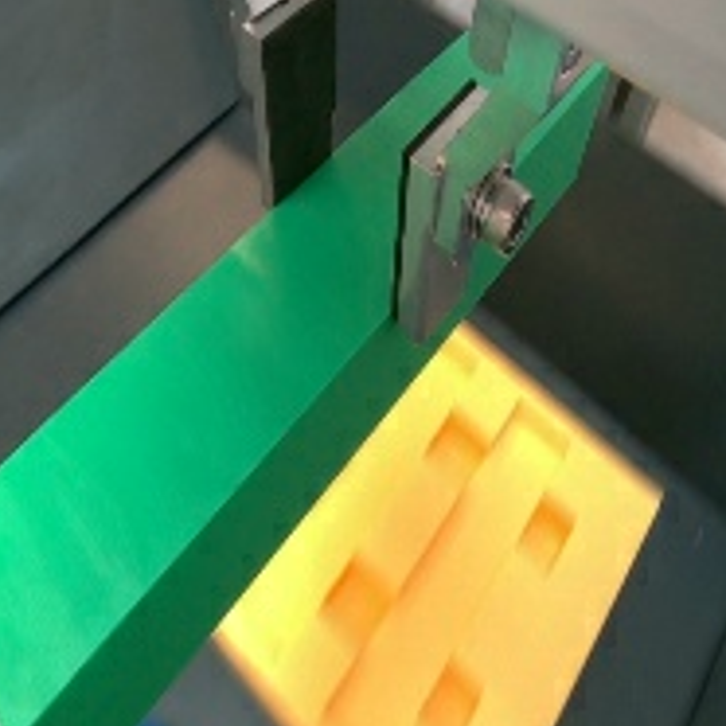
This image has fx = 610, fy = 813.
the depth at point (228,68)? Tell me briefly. About 60.6 cm from the camera.
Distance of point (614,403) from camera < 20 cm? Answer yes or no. No
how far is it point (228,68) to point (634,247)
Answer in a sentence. I get 40.9 cm.
